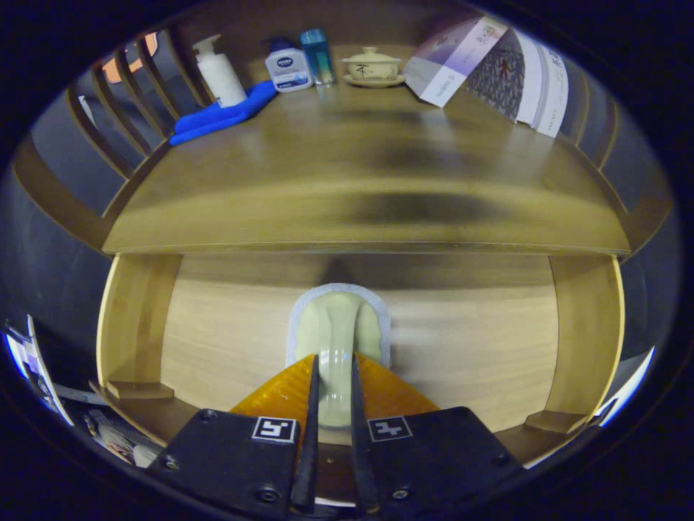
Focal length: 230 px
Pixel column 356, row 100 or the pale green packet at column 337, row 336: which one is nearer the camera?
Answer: The pale green packet at column 337, row 336
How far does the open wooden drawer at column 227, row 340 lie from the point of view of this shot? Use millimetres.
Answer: About 216 mm
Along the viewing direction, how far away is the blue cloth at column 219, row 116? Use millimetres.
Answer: About 207 mm
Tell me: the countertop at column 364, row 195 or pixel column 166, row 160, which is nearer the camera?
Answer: The countertop at column 364, row 195
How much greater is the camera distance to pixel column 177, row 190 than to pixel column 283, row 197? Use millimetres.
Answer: About 25 mm
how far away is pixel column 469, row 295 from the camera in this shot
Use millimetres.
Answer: About 222 mm
